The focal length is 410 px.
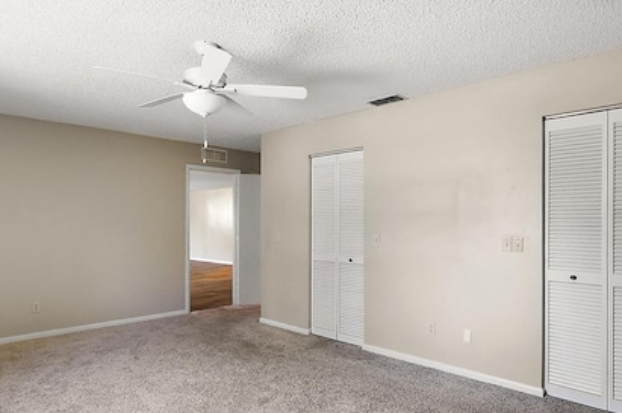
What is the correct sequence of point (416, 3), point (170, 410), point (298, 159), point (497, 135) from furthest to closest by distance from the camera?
1. point (298, 159)
2. point (497, 135)
3. point (170, 410)
4. point (416, 3)

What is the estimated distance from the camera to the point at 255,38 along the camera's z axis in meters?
2.63

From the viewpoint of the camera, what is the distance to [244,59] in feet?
9.60

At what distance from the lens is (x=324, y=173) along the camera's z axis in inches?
188

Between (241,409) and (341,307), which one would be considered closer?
(241,409)

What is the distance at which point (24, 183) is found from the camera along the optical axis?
4.43 metres

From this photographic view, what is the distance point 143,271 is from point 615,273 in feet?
16.3

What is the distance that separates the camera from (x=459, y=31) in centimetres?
263

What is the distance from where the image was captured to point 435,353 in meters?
3.72

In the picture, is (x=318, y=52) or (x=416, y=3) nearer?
(x=416, y=3)

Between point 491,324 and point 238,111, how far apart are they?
3.08 m

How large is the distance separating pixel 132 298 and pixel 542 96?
4.96 m

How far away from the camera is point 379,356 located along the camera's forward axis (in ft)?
13.3

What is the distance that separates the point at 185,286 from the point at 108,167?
75.7 inches

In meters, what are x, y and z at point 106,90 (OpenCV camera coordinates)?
(-1.80, -1.02, 3.58)

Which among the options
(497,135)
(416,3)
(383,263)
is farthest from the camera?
(383,263)

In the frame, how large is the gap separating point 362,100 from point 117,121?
9.20 feet

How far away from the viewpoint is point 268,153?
5.34 metres

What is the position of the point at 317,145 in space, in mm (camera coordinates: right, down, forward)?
(53, -685, 4790)

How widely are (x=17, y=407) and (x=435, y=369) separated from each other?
3291 mm

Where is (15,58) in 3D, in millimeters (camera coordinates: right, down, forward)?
(-2099, -1047, 2866)

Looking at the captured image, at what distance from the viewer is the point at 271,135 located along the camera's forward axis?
17.4 ft

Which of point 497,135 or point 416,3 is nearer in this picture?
point 416,3
